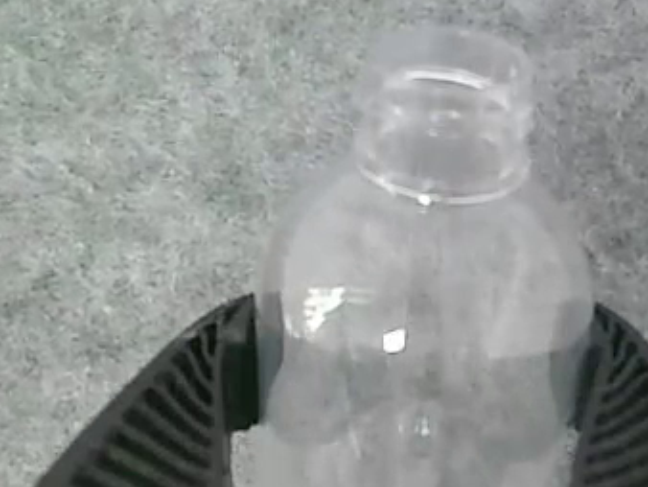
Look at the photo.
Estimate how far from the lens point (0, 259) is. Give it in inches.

The distance between the lens and point (0, 259) is 9 inches.

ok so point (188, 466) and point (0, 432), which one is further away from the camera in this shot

Comparing point (188, 466) with point (0, 432), the object at greater depth is point (0, 432).

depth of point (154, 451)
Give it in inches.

Along the camera's viewing axis, point (154, 451) is 4 inches out.

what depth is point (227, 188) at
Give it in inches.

From where the picture was taken, point (227, 188) is about 9 inches away.

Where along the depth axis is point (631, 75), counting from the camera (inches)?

The camera is separated from point (631, 75) by 9 inches.

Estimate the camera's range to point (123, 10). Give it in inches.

The depth of point (123, 10) is 10 inches.

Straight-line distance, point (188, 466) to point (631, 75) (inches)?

A straight line from point (188, 466) to point (631, 75) would be 7 inches long.

